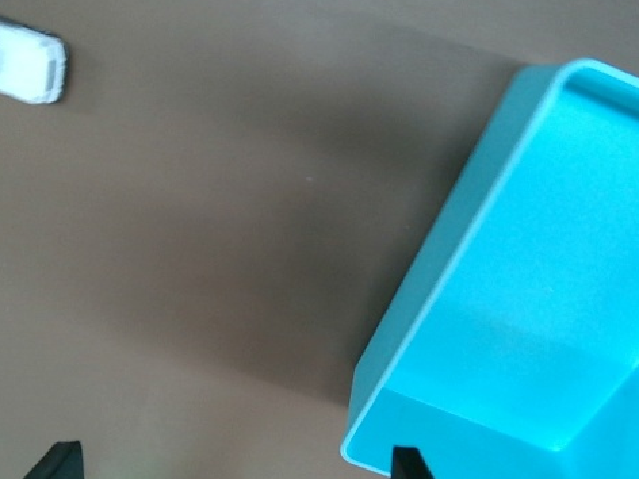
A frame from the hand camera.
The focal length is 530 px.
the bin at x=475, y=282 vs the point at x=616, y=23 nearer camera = point at x=616, y=23
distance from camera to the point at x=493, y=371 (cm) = 48.4
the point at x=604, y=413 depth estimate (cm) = 48.3
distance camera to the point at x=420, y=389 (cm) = 49.8
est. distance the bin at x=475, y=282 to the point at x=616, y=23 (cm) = 20.8
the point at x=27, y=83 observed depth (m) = 0.381
